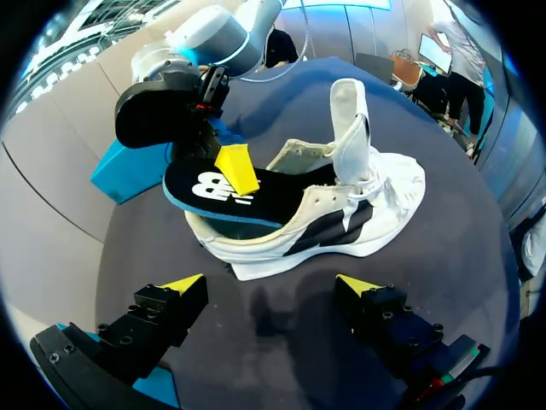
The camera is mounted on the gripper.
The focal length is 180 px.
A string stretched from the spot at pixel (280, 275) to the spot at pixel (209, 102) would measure 20.5 cm.
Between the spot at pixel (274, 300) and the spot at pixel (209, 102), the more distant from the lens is the spot at pixel (274, 300).
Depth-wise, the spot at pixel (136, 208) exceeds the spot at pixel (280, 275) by 16.9 cm.
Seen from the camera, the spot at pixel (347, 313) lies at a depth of 8.4 cm.
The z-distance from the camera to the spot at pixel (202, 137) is 15.0 cm.
